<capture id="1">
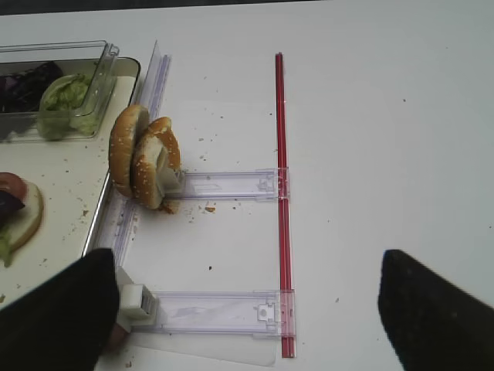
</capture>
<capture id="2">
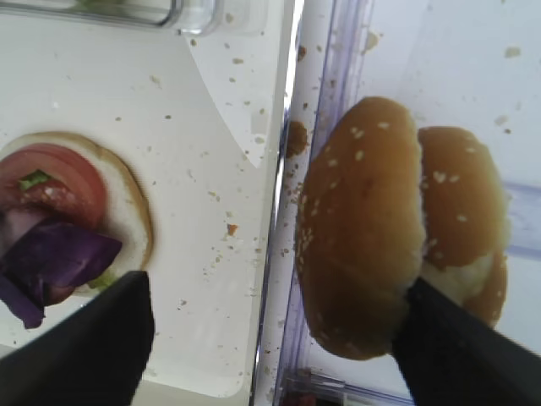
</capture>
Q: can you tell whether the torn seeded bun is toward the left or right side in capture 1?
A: left
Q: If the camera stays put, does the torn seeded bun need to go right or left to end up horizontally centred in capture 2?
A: left
